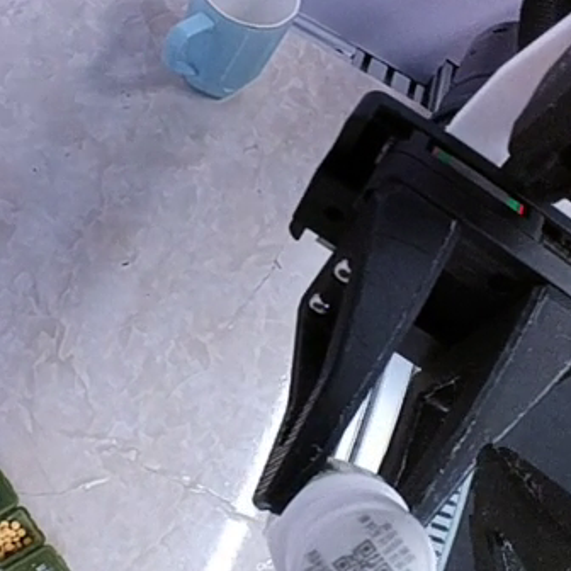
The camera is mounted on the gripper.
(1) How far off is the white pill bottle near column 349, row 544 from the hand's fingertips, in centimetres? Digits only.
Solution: 2.4
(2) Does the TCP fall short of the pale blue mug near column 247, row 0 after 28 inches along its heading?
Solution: no
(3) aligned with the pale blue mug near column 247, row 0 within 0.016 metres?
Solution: no
